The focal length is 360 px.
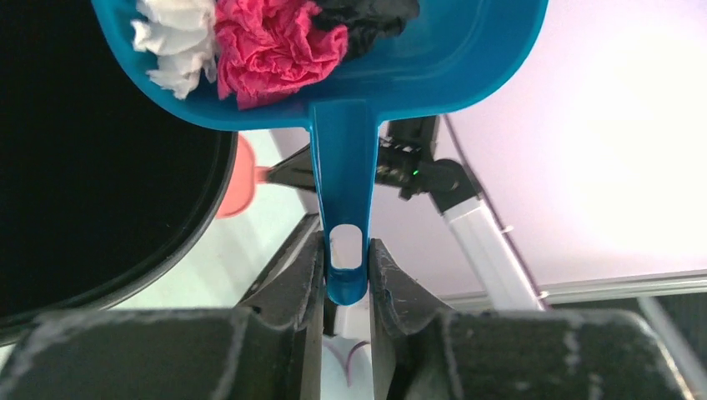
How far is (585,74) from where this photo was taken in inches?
23.74

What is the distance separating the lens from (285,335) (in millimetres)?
44

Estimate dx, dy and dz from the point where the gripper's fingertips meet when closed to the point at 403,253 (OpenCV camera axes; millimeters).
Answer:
(118, 110, 728)

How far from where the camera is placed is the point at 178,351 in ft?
0.106

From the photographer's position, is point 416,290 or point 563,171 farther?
point 563,171

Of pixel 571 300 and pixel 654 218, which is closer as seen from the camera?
pixel 654 218

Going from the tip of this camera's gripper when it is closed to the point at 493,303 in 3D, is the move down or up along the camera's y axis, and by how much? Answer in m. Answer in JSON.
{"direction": "down", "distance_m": 0.117}

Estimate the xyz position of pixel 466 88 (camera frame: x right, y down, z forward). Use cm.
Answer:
(3.4, -3.4, 10.8)

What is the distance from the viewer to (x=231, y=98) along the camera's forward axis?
109mm

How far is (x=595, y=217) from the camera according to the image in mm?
721

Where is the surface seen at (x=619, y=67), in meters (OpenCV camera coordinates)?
(0.438, -0.223, 0.587)

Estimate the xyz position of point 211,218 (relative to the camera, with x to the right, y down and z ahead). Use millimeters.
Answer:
(-75, 9, 186)

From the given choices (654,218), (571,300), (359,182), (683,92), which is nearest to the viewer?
(359,182)

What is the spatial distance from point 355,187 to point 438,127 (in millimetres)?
428

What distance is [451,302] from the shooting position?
878 mm

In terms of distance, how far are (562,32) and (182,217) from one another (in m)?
0.649

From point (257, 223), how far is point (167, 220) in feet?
1.555

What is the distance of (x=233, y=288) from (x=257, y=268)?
7.2cm

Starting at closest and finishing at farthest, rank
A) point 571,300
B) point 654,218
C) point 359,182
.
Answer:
point 359,182
point 654,218
point 571,300

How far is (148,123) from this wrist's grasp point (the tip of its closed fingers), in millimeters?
176

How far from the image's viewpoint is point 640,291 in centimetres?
75.4

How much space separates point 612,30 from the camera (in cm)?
56.5

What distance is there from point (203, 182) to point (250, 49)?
123 mm

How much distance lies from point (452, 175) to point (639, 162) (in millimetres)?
443

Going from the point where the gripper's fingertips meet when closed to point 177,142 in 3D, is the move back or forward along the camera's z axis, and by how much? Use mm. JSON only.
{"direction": "forward", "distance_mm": 77}

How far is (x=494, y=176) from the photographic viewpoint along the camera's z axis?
28.57 inches

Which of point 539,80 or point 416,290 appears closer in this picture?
point 416,290
